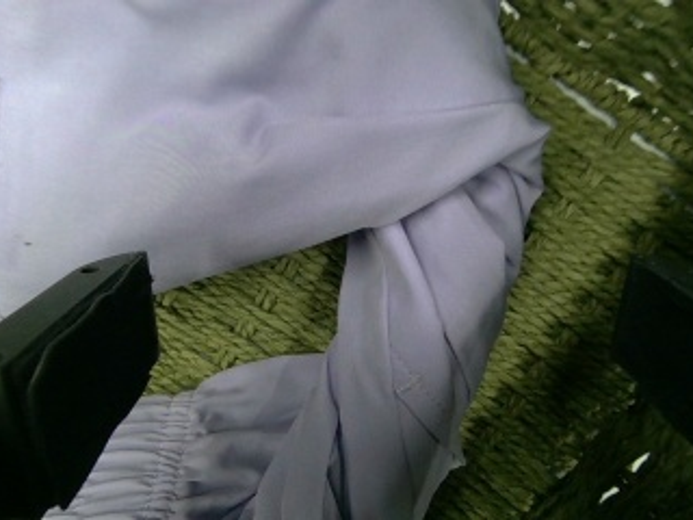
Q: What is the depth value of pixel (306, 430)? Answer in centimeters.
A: 10.4 cm
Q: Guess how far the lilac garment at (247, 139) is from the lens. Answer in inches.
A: 3.5 in
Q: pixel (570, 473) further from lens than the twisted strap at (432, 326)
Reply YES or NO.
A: YES
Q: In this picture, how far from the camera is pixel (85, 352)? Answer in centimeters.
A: 6.9 cm
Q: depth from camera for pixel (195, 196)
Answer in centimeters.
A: 9.1 cm
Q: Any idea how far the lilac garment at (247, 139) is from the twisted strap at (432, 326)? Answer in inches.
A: 2.0 in
